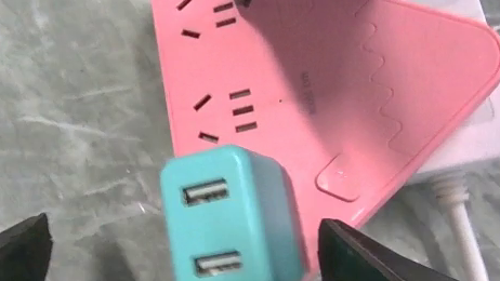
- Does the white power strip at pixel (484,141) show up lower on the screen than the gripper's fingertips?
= no
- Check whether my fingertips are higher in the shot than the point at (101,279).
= yes
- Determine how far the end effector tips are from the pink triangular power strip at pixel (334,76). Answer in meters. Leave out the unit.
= 0.074
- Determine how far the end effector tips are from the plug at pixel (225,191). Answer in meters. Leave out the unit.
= 0.034
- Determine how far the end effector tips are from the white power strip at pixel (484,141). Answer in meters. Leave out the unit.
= 0.116
